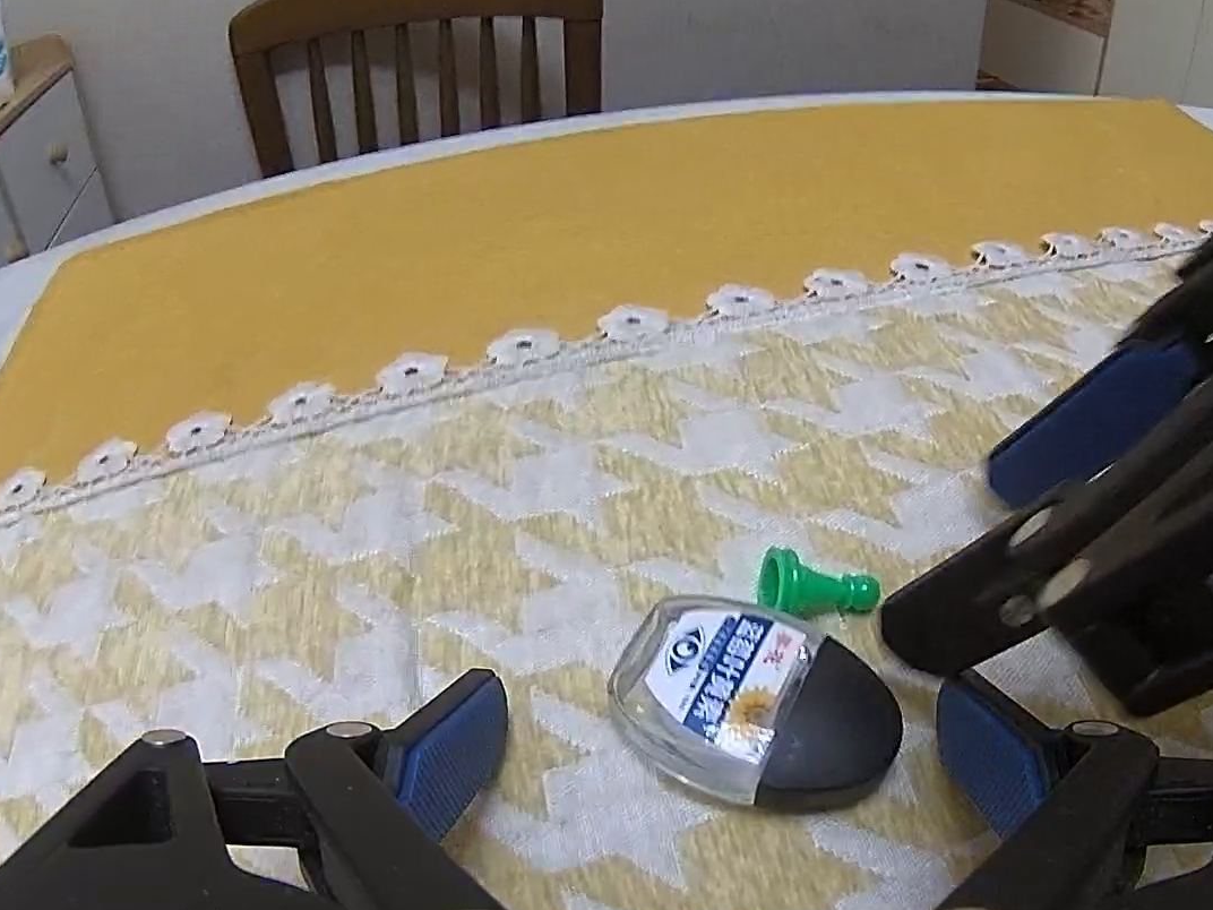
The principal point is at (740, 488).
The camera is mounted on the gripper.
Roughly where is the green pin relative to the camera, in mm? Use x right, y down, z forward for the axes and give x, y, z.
(14, 22, 173)

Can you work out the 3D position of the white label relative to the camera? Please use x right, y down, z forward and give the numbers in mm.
(0, 34, 151)

